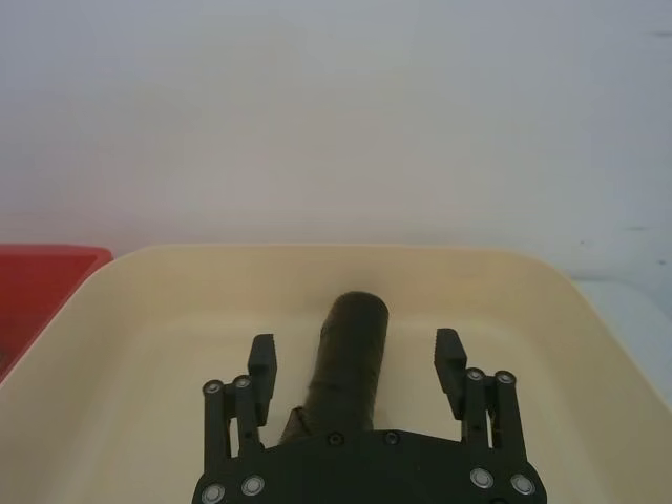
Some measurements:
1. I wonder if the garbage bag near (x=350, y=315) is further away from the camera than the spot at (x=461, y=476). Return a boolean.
true
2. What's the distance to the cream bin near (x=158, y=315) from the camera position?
34.2 cm
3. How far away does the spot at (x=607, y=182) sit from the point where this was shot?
36.8 cm
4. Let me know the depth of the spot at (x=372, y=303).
32.6 cm
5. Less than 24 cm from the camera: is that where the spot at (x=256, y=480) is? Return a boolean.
true
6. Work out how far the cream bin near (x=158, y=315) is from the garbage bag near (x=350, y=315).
16.3 cm
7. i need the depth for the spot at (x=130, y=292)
31.6 cm
